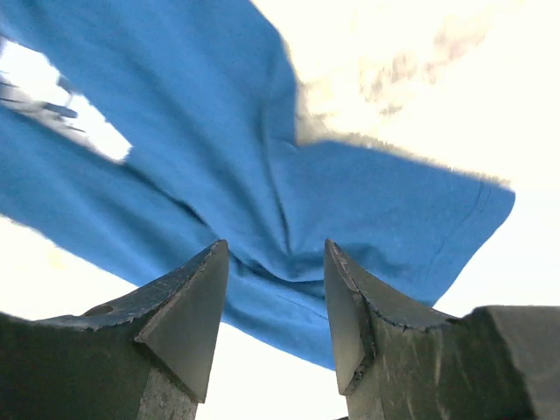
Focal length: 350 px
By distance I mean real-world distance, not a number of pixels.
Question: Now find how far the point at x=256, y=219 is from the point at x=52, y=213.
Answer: 5.4 inches

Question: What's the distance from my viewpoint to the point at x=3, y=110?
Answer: 8.1 inches

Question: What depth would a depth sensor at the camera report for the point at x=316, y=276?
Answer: 9.8 inches

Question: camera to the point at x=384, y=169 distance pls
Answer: 9.1 inches

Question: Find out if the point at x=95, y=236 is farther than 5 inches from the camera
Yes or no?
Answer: yes

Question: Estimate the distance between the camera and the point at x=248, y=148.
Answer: 8.7 inches

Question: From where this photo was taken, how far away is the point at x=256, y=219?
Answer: 9.5 inches

